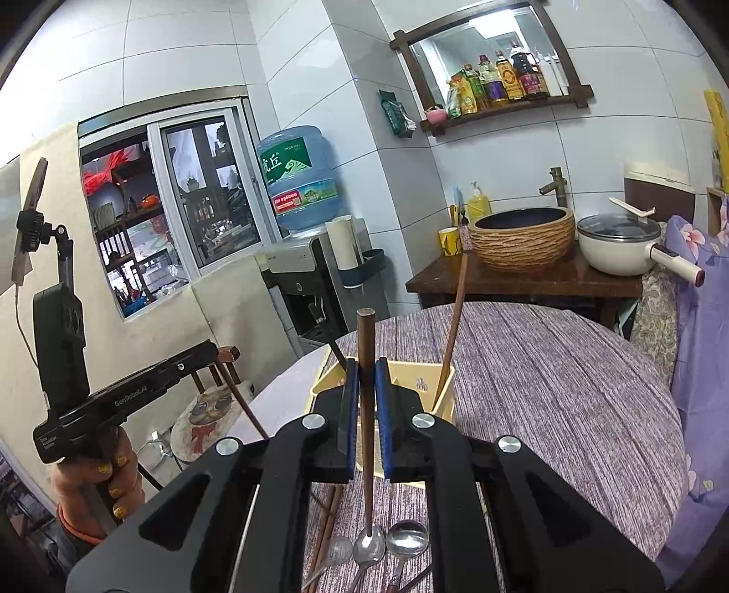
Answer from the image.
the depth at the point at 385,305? 117.3 cm
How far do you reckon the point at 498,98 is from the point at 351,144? 59.8 cm
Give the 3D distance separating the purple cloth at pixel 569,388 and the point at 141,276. 133.5 cm
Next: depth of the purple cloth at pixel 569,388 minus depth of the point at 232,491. 27.9 cm
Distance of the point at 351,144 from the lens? 93.3 cm
